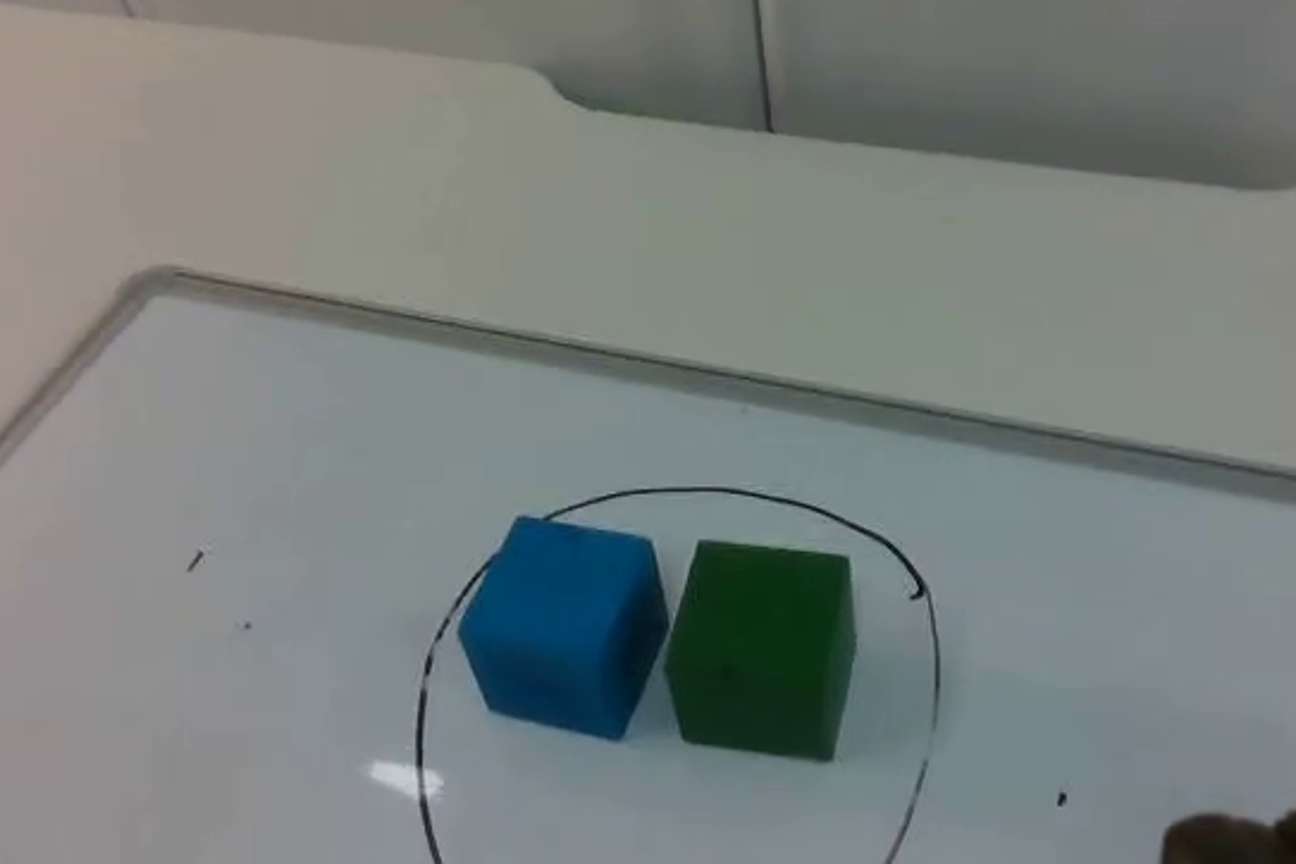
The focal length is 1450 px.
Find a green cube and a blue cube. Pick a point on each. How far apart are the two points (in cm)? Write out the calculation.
Green cube: at (762, 643), depth ≈ 43.6 cm
Blue cube: at (564, 624), depth ≈ 44.9 cm
Difference in the image plane ≈ 6.1 cm
Depth difference = 44.9 - 43.6 = 1.3 cm
Straight-line distance = sqrt(difference in the image plane^2 + depth difference^2) = sqrt(6.1^2 + 1.3^2) = 6.2 cm
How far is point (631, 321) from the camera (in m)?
0.622
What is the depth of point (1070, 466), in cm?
53.6
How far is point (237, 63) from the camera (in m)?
0.800
